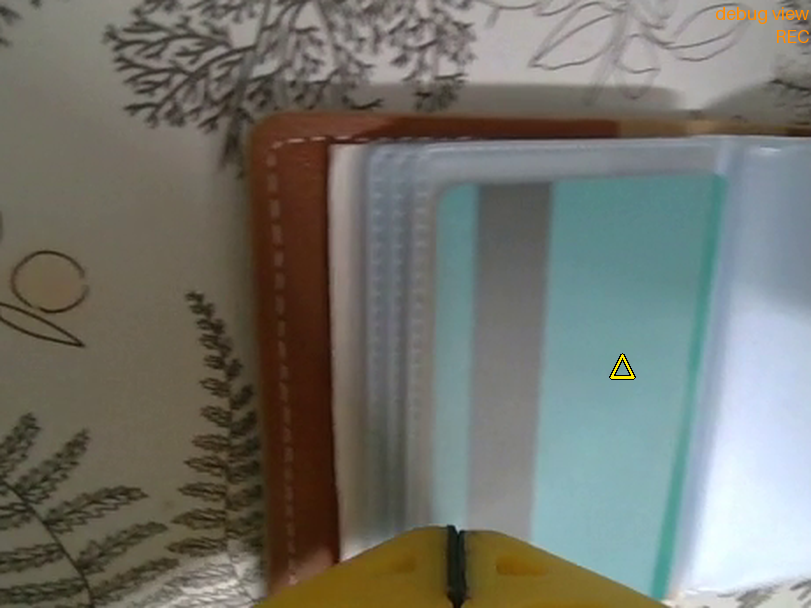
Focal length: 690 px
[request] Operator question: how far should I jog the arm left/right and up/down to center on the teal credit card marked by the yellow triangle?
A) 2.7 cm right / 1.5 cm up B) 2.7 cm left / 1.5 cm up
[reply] A) 2.7 cm right / 1.5 cm up
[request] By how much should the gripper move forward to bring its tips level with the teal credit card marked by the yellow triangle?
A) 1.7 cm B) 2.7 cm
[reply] B) 2.7 cm
